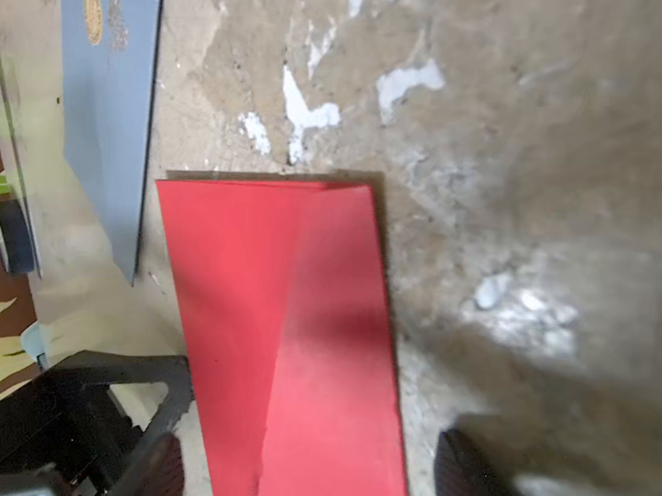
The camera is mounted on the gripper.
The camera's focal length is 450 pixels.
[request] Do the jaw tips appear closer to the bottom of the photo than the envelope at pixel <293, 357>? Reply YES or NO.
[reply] YES
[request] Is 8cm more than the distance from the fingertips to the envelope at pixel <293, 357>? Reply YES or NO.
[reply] YES
